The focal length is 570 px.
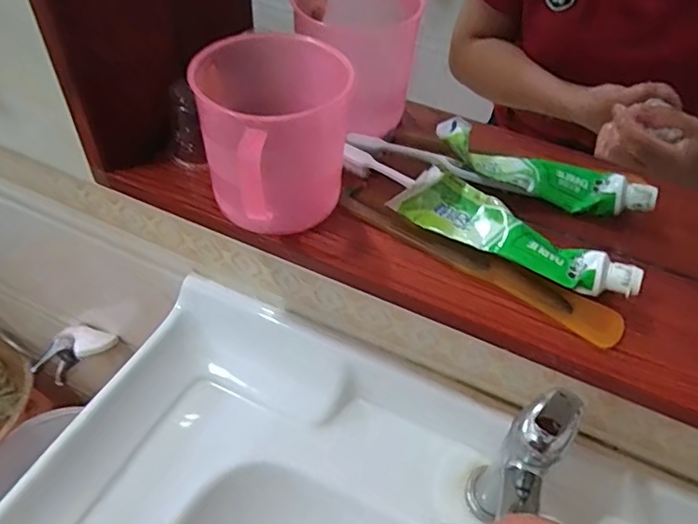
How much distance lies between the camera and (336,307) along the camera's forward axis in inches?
22.85

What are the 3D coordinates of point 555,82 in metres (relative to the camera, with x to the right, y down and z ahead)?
(0.246, -0.214, 0.673)

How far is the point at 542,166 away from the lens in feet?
1.325

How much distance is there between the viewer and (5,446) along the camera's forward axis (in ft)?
3.249

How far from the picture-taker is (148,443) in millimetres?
579

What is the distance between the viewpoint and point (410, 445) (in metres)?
0.602

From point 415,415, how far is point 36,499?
1.215 ft

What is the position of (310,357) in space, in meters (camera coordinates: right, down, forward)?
(-0.042, 0.106, 0.623)

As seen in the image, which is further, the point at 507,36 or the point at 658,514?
the point at 507,36

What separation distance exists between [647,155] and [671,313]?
0.228 m

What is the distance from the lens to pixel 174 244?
2.076 ft

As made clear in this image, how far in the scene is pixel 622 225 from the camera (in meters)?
0.397

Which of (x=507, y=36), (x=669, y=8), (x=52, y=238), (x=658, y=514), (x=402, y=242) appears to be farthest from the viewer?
(x=52, y=238)

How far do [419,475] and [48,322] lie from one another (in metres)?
0.941

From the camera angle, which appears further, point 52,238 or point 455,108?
point 455,108

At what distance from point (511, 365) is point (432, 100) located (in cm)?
127.3

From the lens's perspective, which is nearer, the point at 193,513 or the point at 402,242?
the point at 402,242

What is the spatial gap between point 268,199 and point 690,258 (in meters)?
0.283

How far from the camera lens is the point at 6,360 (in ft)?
3.919

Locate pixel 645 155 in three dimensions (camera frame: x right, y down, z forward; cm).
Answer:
(27.0, -9.7, 51.5)

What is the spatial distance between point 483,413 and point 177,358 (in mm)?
336

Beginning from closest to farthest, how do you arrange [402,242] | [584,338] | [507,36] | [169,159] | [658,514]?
[584,338] → [402,242] → [169,159] → [658,514] → [507,36]

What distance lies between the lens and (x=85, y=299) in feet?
3.896
